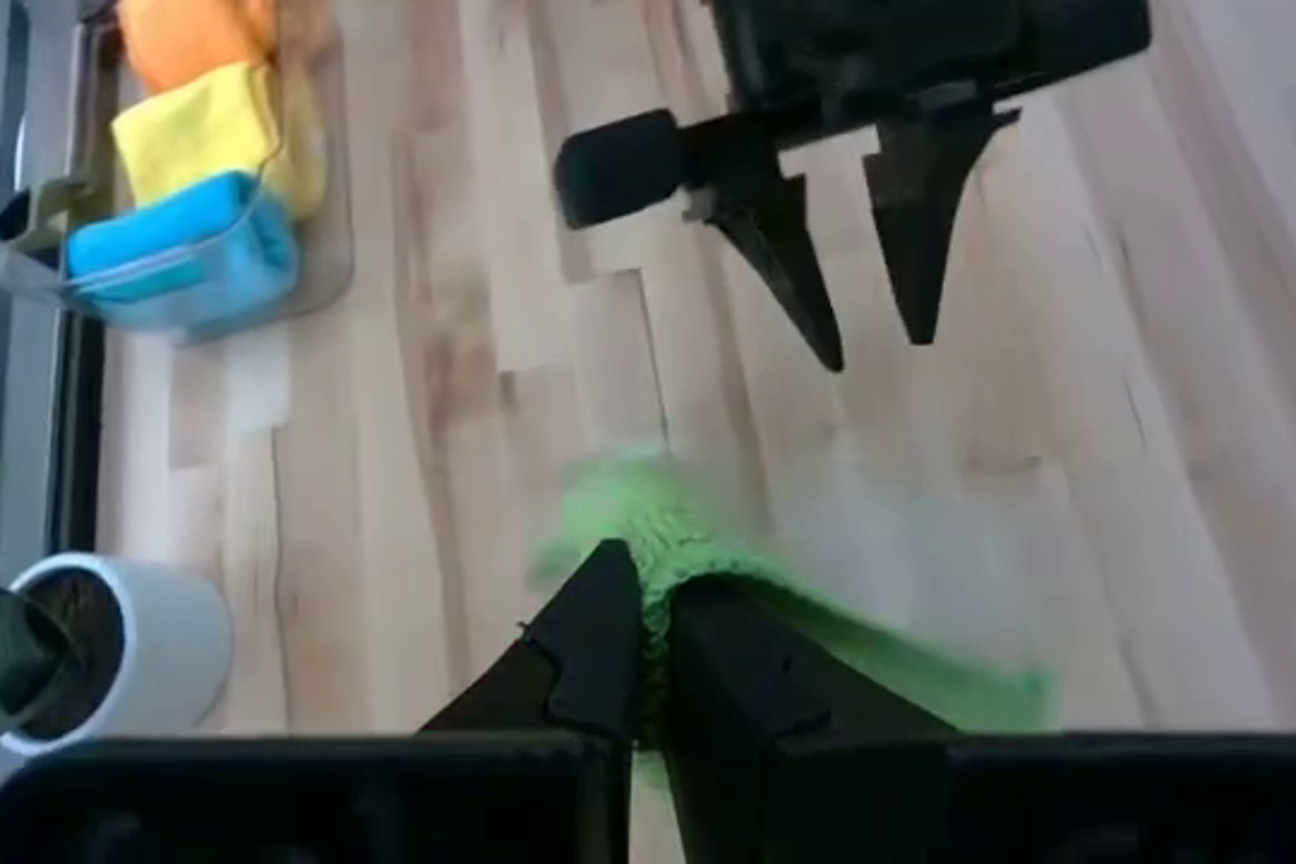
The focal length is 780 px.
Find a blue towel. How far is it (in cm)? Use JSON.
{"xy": [174, 279], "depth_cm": 42.4}
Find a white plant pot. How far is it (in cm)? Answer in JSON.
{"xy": [174, 615], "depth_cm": 40.1}
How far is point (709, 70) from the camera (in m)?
0.45
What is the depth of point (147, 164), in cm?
47.1
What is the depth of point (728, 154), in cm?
24.8
